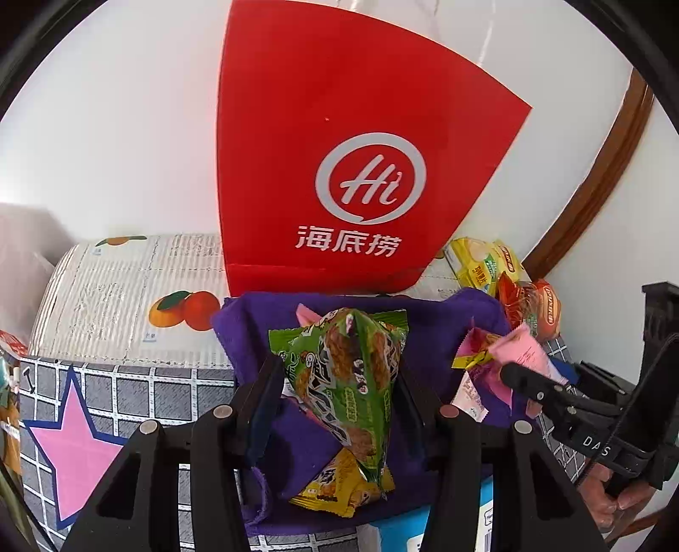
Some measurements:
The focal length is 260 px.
Please tell me the depth of the point at <168, 454> as seen from the camera. The depth is 6.1 cm.
For the point at <363, 303> and the point at <301, 139>, how much farther from the camera is the first? It's 12.2 cm farther away.
Quick one: depth of the point at <468, 325>? Roughly 30.6 cm from the viewpoint.
Let me check the distance from the point at <363, 303> to the point at <209, 148>. My estimate is 24.1 cm.
Camera-to-point at <127, 263> range? Approximately 25.3 cm.
How far does the point at <209, 148> lie from the point of view of this shot? The camera is 23.0 cm from the point at <209, 148>.
